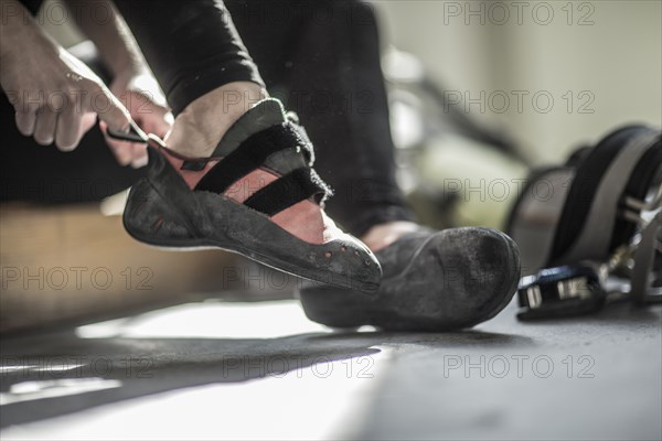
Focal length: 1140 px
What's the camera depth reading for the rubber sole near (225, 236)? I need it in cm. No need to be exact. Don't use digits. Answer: One hundred three centimetres
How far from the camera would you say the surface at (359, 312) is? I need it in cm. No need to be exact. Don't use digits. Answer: One hundred fourteen centimetres
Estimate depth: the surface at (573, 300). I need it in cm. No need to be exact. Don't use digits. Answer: One hundred seventeen centimetres
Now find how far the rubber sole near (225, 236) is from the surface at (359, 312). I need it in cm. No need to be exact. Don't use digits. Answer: Eighteen centimetres
